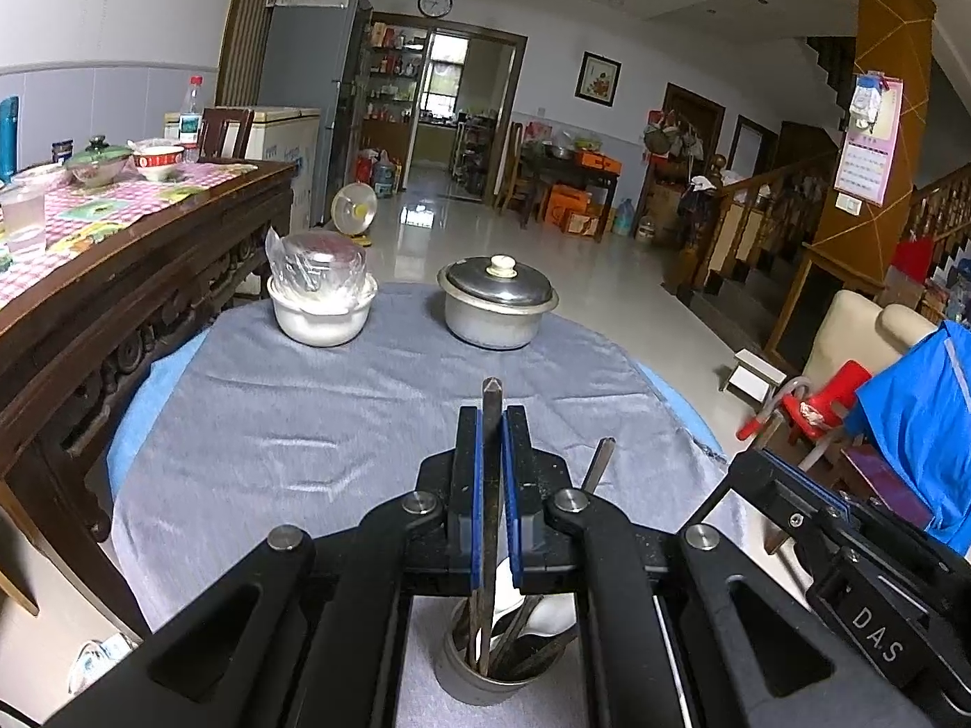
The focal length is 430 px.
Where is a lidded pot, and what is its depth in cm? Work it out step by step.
Location: (496, 305)
Edge pixels: (444, 306), (558, 299)
Apparent size = sqrt((558 - 444)**2 + (306 - 299)**2) = 114 px
Real size ~ 20.3 cm
Distance = focal length * real size / apparent size = 430 * 20.3 / 114 = 76.6 cm
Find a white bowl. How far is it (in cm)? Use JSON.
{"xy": [322, 312], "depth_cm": 59.8}
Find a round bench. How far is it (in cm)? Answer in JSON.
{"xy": [347, 430], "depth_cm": 50.1}
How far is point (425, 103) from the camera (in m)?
4.68
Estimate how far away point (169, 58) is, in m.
1.37
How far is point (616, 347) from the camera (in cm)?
86.5
